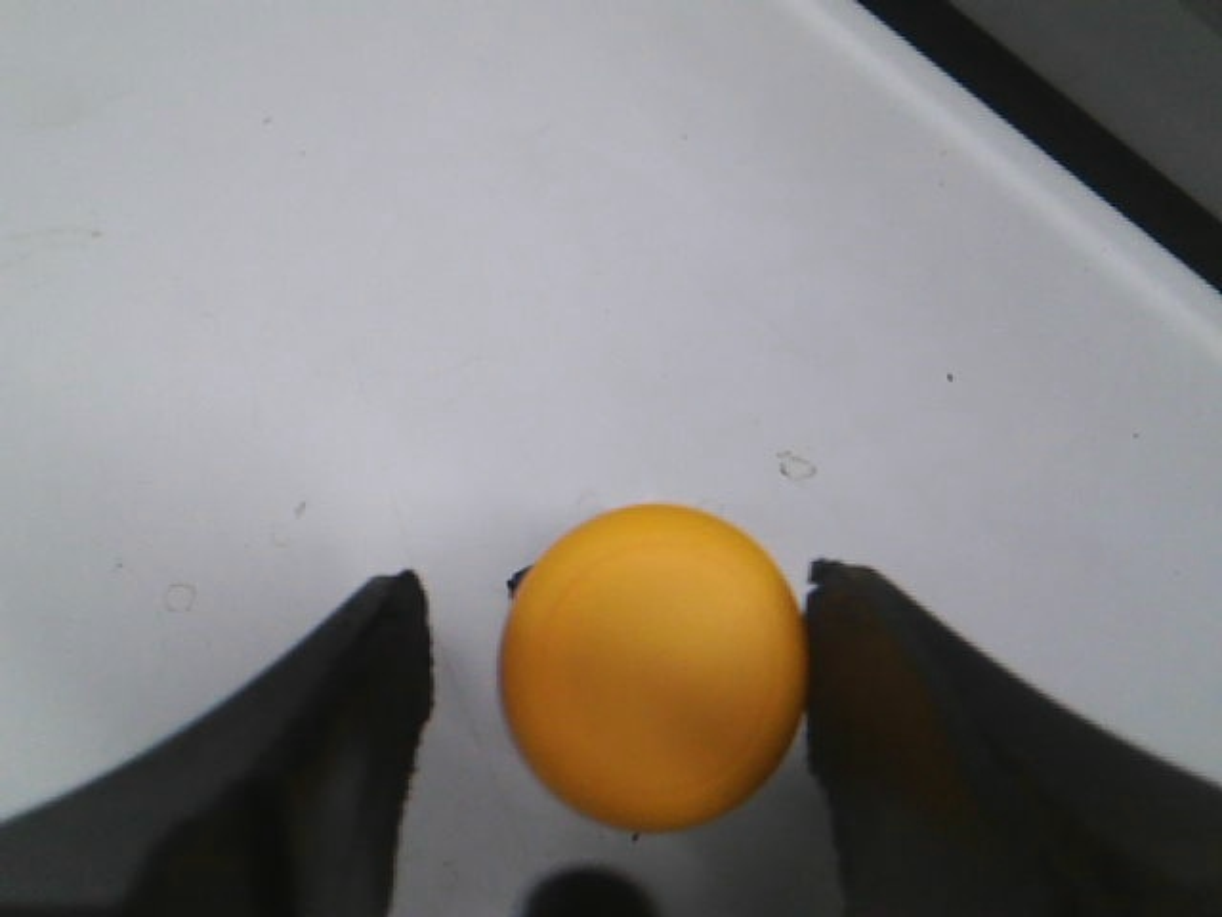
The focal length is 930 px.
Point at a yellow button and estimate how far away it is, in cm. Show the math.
Pixel: (655, 639)
Edges: (653, 505), (653, 830)
Apparent span = 830 - 505 = 325 px
True span ≈ 4.1 cm
Depth = focal length · true span / apparent span = 930 · 4.1 / 325 = 11.7 cm
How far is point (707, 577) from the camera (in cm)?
12.1
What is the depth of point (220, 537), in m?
0.176
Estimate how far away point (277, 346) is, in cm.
18.8
